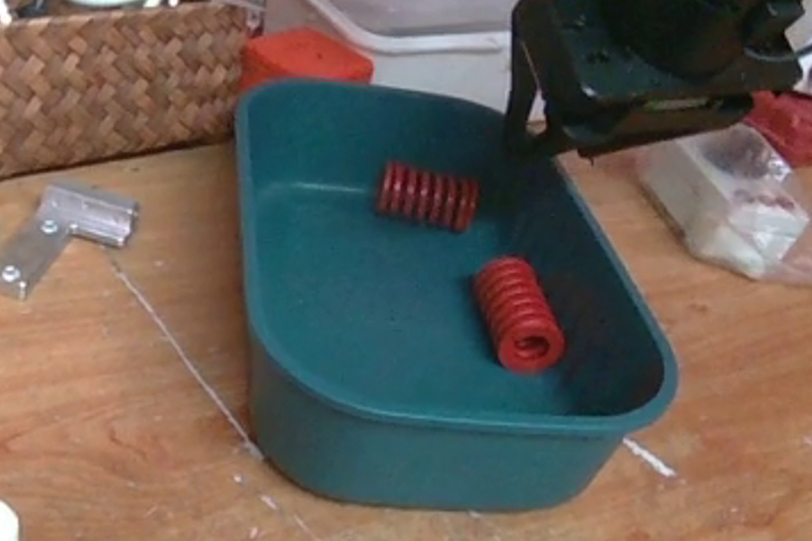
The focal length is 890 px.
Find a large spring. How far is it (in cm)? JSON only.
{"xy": [526, 335], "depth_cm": 39.9}
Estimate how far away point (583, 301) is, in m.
0.395
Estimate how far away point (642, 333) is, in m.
0.349
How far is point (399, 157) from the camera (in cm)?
49.8
